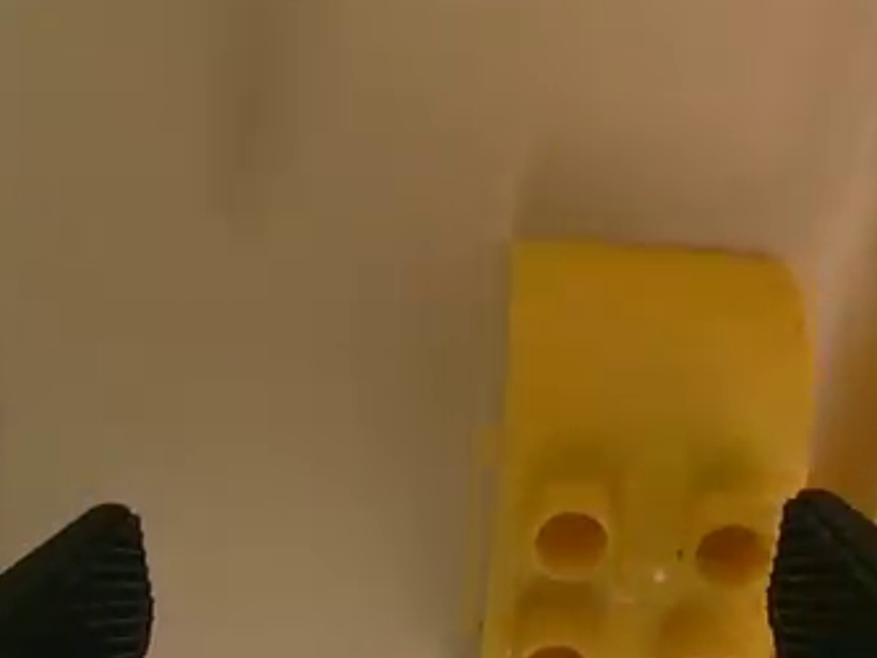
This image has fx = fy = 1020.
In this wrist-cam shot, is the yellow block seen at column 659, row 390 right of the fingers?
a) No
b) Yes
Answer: b)
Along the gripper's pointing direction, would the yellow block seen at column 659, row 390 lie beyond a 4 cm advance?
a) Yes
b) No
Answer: b)
